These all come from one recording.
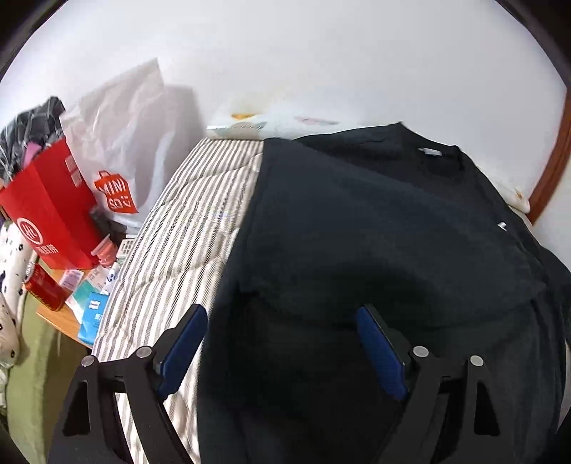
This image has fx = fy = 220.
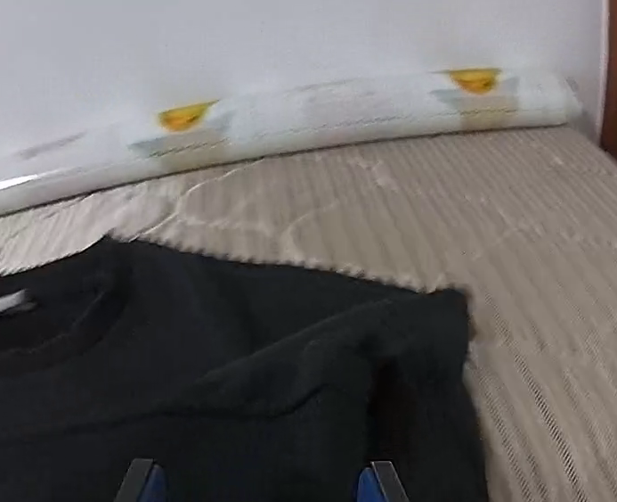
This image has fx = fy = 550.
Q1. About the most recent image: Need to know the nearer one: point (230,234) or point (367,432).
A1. point (367,432)

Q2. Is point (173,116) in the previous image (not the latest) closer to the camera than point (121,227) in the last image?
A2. yes

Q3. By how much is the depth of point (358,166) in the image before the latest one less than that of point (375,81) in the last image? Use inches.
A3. 7.3 in

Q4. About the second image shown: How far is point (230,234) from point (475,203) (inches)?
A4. roughly 6.8 in

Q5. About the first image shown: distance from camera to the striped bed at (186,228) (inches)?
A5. roughly 8.2 in

